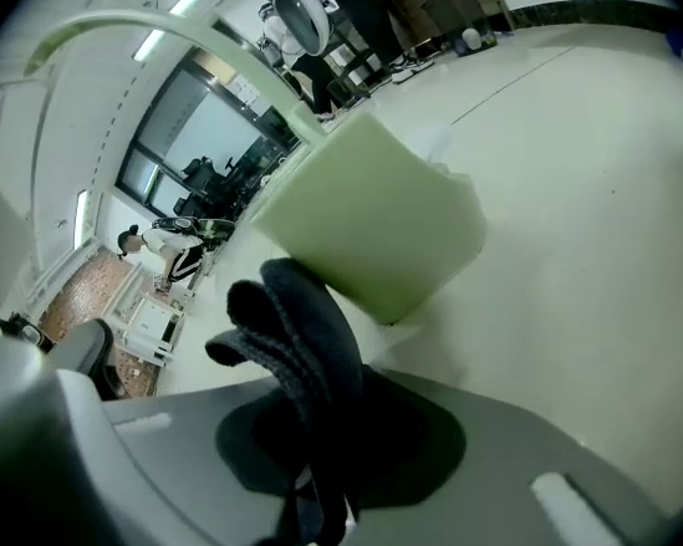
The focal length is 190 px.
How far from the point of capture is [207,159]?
94.33 inches

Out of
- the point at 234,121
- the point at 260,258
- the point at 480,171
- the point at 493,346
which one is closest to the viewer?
the point at 493,346

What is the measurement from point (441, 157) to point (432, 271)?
6.69 inches

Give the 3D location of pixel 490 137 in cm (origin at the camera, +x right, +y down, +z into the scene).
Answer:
(16.4, -15.2, 14.7)

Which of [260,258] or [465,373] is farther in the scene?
[260,258]

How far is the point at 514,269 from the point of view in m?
0.090

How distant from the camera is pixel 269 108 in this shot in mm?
2358

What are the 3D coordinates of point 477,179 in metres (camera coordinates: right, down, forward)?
(0.124, -0.087, 0.139)

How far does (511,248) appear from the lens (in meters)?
0.096

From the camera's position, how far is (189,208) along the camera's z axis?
2.680 m

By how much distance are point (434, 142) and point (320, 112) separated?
1920 millimetres

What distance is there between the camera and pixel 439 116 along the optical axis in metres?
0.241

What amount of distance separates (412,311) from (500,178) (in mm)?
139

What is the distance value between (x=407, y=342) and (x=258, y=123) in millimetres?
3707

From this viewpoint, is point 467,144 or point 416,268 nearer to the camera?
point 416,268

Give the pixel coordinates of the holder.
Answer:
(372,219)

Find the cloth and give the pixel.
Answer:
(301, 337)

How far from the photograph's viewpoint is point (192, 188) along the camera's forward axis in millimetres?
2212

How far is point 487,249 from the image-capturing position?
0.356ft
